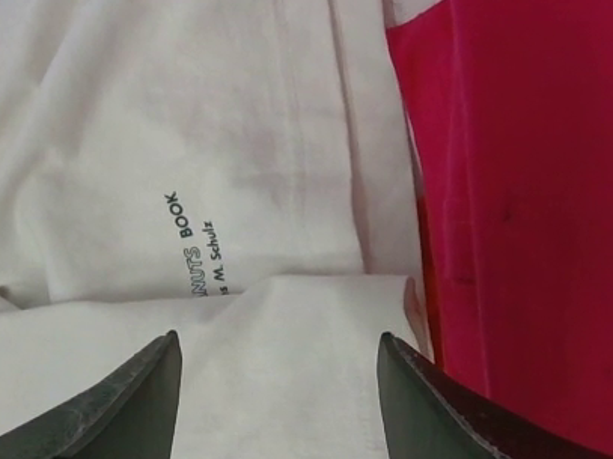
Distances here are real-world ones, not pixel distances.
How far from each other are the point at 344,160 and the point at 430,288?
0.192 ft

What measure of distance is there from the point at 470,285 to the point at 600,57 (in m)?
0.063

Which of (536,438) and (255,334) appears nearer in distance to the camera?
(536,438)

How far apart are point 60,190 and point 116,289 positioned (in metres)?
0.056

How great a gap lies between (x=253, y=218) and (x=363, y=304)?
5.7cm

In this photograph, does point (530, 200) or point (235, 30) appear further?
point (235, 30)

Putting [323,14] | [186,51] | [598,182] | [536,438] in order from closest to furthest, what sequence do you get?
[536,438], [598,182], [323,14], [186,51]

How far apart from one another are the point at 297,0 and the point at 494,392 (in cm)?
16.8

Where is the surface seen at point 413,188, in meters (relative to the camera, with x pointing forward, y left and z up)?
(0.219, -0.039, 0.015)

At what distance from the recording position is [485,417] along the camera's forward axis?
91 mm

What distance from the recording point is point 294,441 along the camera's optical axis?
0.231m

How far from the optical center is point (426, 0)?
22.0 centimetres

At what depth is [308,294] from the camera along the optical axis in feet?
0.758

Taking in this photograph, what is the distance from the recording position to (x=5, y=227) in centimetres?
28.6

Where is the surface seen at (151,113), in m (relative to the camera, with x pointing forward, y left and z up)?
(0.259, 0.068, 0.050)

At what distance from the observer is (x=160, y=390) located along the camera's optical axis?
0.123m

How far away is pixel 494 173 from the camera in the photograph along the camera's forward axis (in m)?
0.147

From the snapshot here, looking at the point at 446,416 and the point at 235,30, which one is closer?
the point at 446,416

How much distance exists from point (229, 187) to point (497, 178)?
12.5 cm

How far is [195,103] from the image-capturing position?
25.2 centimetres

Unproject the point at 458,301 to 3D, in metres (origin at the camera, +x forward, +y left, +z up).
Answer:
(0.167, -0.043, -0.021)

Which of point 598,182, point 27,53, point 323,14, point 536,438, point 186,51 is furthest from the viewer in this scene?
point 27,53

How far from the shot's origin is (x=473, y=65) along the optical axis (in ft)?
0.492
